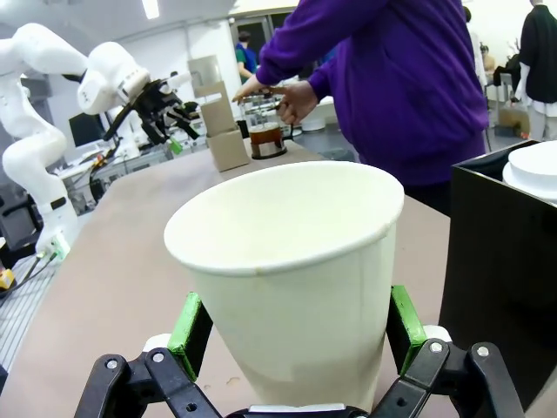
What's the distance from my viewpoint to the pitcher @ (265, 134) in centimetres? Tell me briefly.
The camera is separated from the pitcher @ (265, 134) by 80.3 centimetres.
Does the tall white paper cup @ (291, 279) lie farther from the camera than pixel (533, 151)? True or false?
false
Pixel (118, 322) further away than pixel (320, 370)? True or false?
true
